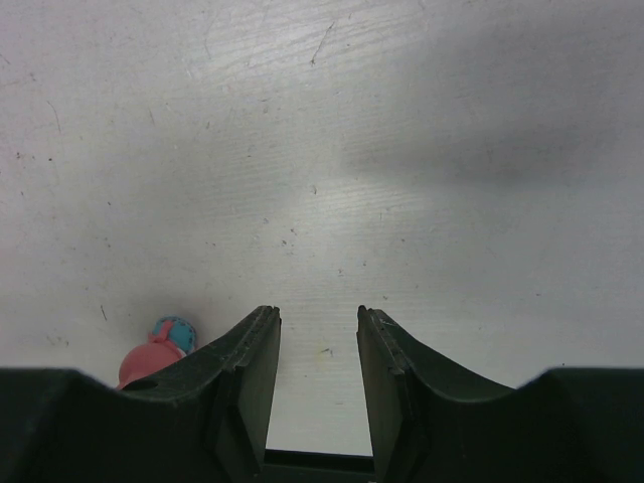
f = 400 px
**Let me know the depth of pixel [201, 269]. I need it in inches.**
10.7 inches

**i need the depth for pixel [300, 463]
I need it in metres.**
0.337 metres

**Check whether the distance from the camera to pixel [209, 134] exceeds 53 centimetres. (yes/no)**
no

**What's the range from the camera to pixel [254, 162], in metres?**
0.231 metres

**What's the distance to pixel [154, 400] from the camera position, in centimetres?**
4.2 centimetres

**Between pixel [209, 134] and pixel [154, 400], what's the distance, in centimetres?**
20.9 centimetres

